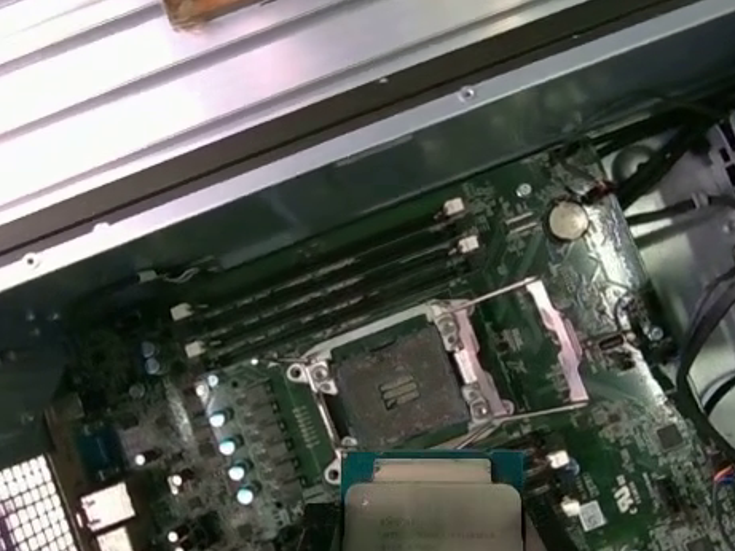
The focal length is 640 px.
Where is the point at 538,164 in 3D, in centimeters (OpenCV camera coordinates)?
(9.0, -5.9, 33.1)

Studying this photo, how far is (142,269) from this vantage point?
29.0cm

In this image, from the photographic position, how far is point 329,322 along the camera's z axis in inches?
12.98

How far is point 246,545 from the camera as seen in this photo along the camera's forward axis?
324mm

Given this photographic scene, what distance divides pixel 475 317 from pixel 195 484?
0.169m

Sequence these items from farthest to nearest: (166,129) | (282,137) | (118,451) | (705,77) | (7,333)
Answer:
(166,129)
(118,451)
(705,77)
(7,333)
(282,137)

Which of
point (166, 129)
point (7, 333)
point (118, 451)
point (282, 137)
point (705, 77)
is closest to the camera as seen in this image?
point (282, 137)

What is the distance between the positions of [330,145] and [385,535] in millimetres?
108

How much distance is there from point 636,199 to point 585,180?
36mm

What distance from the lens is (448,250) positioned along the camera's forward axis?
0.326 meters

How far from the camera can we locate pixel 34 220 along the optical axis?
19.0cm

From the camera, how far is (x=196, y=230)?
25.0 centimetres

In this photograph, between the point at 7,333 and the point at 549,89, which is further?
the point at 7,333

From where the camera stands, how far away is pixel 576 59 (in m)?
0.183

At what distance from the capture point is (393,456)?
0.156m

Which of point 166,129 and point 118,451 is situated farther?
point 166,129

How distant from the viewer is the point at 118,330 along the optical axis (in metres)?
0.337

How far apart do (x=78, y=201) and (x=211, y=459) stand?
18.2cm

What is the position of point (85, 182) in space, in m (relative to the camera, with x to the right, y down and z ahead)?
(-0.158, -0.052, 0.361)

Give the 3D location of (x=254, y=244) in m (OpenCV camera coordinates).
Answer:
(-0.058, -0.016, 0.327)

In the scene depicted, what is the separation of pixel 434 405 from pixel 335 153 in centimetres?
17.4

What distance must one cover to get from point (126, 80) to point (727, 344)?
14.40 inches

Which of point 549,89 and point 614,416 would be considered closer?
point 549,89
